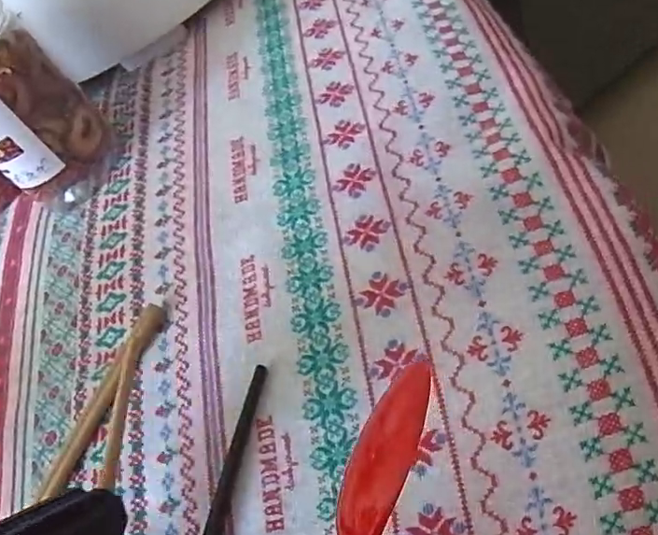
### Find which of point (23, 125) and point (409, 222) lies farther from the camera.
point (23, 125)

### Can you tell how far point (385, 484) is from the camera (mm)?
123 mm

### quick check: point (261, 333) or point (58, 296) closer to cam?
point (261, 333)

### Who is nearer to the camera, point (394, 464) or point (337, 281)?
point (394, 464)

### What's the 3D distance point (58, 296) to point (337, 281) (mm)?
148 mm

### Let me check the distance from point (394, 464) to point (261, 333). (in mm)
131 mm

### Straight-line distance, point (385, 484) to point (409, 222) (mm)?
142 mm

